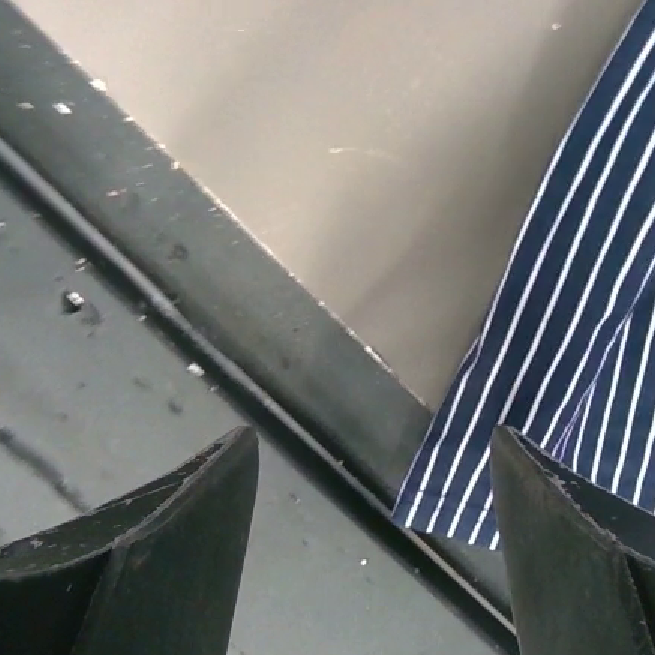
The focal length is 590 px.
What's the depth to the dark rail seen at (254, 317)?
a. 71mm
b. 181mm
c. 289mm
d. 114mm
b
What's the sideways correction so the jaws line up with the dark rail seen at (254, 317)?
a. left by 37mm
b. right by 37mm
a
